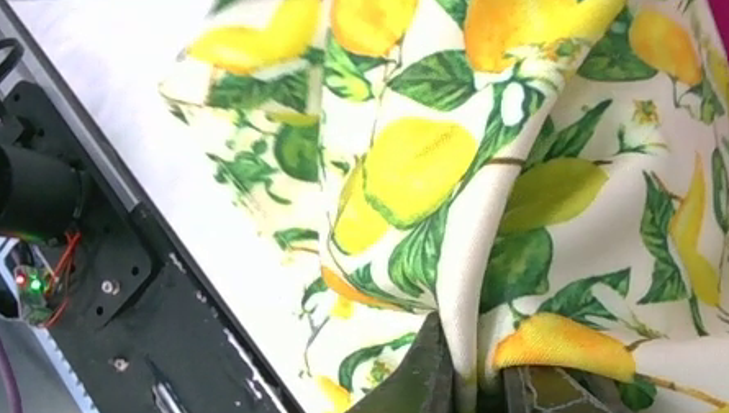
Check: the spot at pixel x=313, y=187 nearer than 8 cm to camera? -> No
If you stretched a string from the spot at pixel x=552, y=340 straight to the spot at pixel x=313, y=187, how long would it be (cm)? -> 8
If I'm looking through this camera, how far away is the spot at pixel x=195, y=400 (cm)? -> 48
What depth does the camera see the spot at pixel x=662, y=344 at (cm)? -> 11
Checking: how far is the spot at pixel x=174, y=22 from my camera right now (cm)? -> 54
